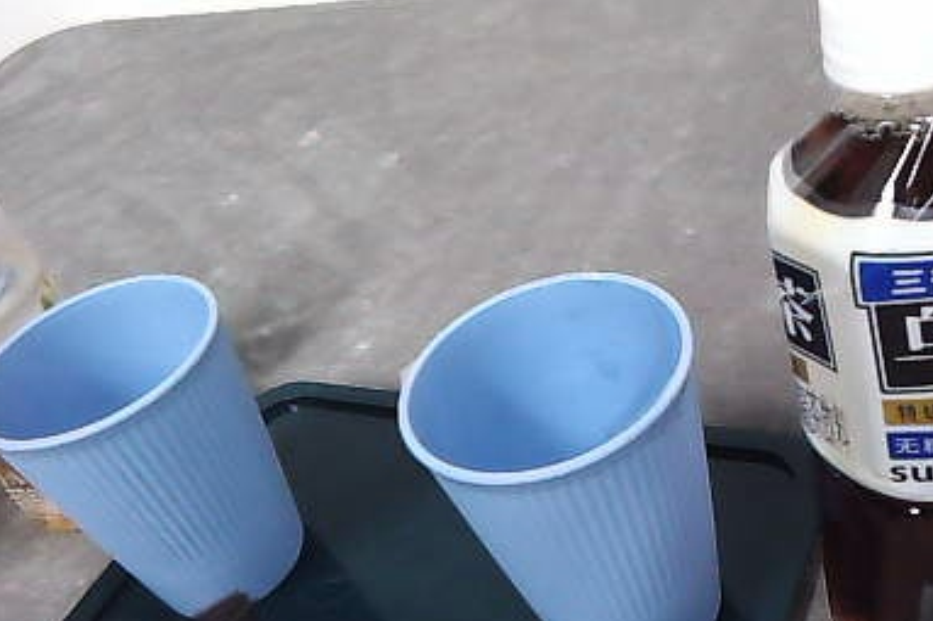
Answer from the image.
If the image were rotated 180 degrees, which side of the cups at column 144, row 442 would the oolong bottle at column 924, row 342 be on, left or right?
left
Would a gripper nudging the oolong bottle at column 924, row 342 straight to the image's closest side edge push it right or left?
right
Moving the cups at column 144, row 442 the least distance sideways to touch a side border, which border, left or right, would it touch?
left
